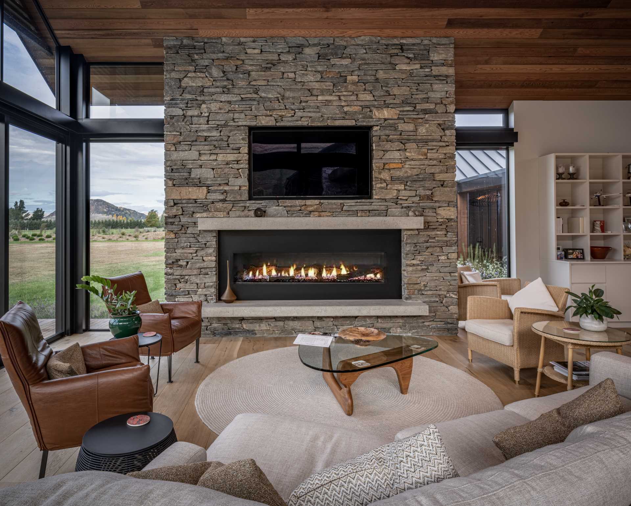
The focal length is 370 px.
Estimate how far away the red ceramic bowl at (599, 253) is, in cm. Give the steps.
Opposite edges: (590, 248), (611, 249)
True size ≈ 28.8 cm
Size in the image = sqrt((611 - 590)^2 + (249 - 248)^2) = 21 px
Distance = focal length * true size / size in the image = 370 * 28.8 / 21 = 507.4 cm
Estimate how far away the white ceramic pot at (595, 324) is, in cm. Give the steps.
Opposite edges: (579, 321), (607, 324)
True size ≈ 20.6 cm
Size in the image = sqrt((607 - 579)^2 + (324 - 321)^2) = 28 px
Distance = focal length * true size / size in the image = 370 * 20.6 / 28 = 272.2 cm
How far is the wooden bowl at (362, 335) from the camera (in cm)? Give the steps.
Opposite edges: (338, 333), (386, 336)
True size ≈ 37.8 cm
Size in the image = sqrt((386 - 338)^2 + (336 - 333)^2) = 48 px
Distance = focal length * true size / size in the image = 370 * 37.8 / 48 = 291.4 cm
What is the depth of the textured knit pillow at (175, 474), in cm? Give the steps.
Opposite edges: (127, 475), (222, 463)
True size ≈ 22.7 cm
Size in the image = sqrt((222 - 127)^2 + (475 - 463)^2) = 96 px
Distance = focal length * true size / size in the image = 370 * 22.7 / 96 = 87.5 cm
